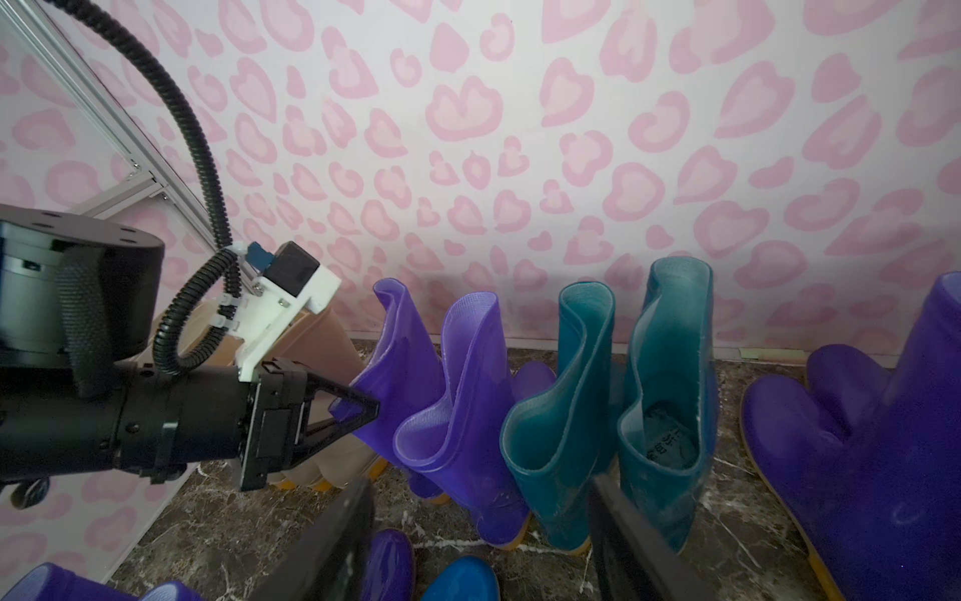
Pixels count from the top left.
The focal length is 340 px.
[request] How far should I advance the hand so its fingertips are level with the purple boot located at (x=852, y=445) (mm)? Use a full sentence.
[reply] Projected onto the approach axis, the distance from the fingertips to the purple boot located at (x=852, y=445) comes to 136 millimetres.
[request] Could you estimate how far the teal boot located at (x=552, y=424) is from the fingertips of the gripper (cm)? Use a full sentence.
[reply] The teal boot located at (x=552, y=424) sits 14.9 centimetres from the gripper's fingertips.
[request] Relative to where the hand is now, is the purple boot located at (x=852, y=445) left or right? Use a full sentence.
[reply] Aligning the TCP with the purple boot located at (x=852, y=445) requires a shift to the right.
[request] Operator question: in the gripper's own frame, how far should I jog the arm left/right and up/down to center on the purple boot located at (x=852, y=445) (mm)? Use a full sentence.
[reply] Aligning the claw with the purple boot located at (x=852, y=445) in the end effector's frame takes 306 millimetres to the right and 132 millimetres down.
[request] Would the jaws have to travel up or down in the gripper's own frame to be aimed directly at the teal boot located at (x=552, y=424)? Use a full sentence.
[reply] In the gripper's frame, pointing straight at the teal boot located at (x=552, y=424) requires the gripper to move down.
